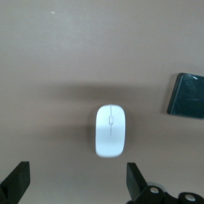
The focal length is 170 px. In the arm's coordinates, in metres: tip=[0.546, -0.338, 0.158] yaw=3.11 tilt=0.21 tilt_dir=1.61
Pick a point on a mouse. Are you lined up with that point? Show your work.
Mouse: pixel (110, 131)
Where the gripper would land: (82, 109)
Offset right in the picture ≈ 0.055 m
Offset up in the picture ≈ -0.042 m
Picture right, in the arm's axes = (cos(yaw), sin(yaw)) = (cos(3.11), sin(3.11)) = (-1.000, 0.032)
Picture up, in the arm's axes = (-sin(yaw), cos(yaw)) = (-0.032, -1.000)
Move = offset right × picture right + offset up × picture up = 0.055 × (-1.000, 0.032) + (-0.042) × (-0.032, -1.000) = (-0.054, 0.044) m
Goal = tip + move = (0.546, -0.338) + (-0.054, 0.044) = (0.492, -0.294) m
Distance to move = √((-0.054)² + 0.044²) = 0.070 m
Lined up (within 0.02 m)? 0.070 ≥ 0.02, so no
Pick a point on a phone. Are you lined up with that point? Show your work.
Phone: pixel (192, 101)
Where the gripper would land: (82, 109)
Offset right in the picture ≈ 0.218 m
Offset up in the picture ≈ 0.013 m
Picture right, in the arm's axes = (cos(yaw), sin(yaw)) = (cos(3.11), sin(3.11)) = (-1.000, 0.032)
Picture up, in the arm's axes = (-sin(yaw), cos(yaw)) = (-0.032, -1.000)
Move = offset right × picture right + offset up × picture up = 0.218 × (-1.000, 0.032) + 0.013 × (-0.032, -1.000) = (-0.218, -0.006) m
Goal = tip + move = (0.546, -0.338) + (-0.218, -0.006) = (0.328, -0.344) m
Distance to move = √((-0.218)² + (-0.006)²) = 0.218 m
Lined up (within 0.02 m)? 0.218 ≥ 0.02, so no
